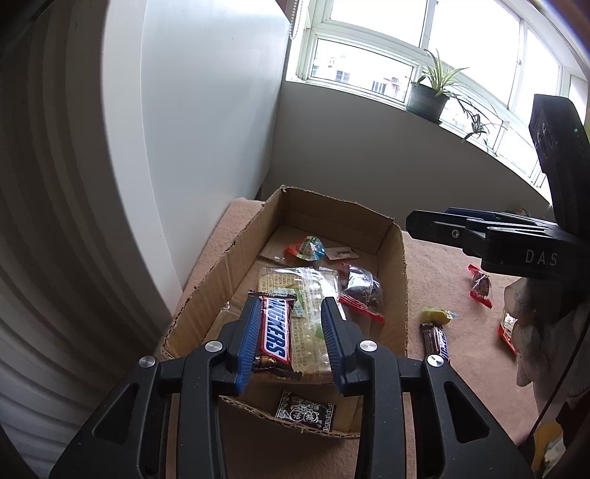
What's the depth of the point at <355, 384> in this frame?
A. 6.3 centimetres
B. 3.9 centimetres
A
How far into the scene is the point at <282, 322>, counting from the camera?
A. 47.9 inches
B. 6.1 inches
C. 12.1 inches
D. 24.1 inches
B
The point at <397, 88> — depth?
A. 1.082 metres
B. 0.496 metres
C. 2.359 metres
A
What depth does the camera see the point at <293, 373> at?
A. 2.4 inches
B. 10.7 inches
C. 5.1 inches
C
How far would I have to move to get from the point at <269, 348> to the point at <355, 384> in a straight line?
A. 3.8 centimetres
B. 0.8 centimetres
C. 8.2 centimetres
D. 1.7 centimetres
C
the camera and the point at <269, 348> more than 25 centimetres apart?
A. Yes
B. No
B
